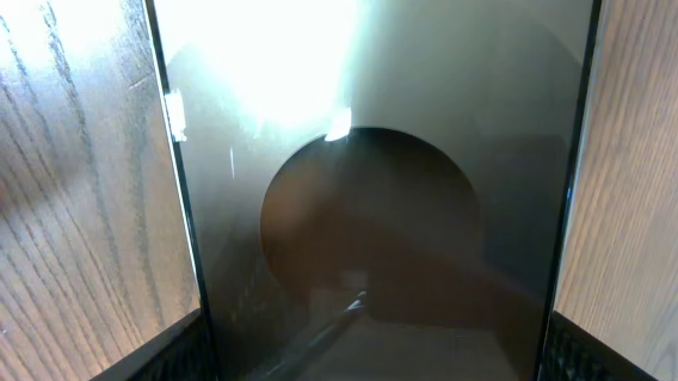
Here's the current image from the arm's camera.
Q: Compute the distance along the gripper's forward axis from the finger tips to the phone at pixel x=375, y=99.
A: approximately 0.9 cm
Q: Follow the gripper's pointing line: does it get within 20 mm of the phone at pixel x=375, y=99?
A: no
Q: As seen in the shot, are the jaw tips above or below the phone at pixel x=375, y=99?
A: below
